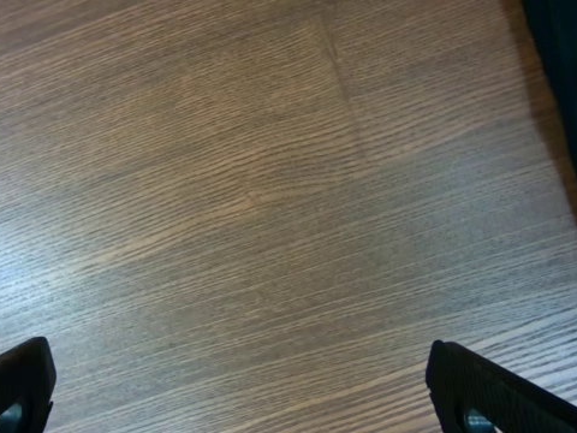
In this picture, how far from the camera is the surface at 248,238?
238 millimetres

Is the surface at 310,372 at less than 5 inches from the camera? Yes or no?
no

